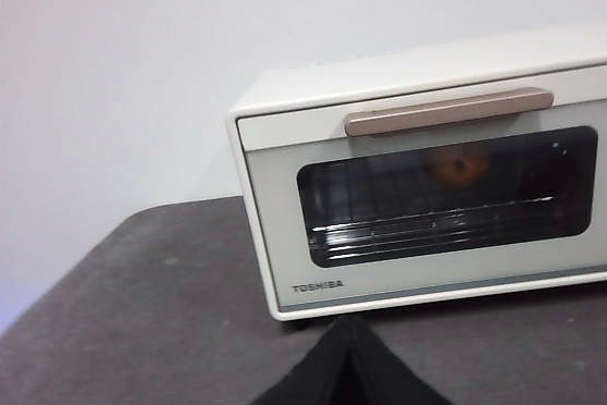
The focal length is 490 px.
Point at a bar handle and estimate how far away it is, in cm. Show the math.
Position in the image: (448, 111)
Endpoints: (343, 126), (552, 96)
Apparent size = √((552 − 343)² + (126 − 96)²) = 211 px
True size ≈ 13.6 cm
Depth = focal length × true size / apparent size = 490 × 13.6 / 211 = 31.6 cm
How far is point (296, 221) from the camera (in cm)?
38.1
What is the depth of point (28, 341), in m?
0.485
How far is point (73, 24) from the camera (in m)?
0.702
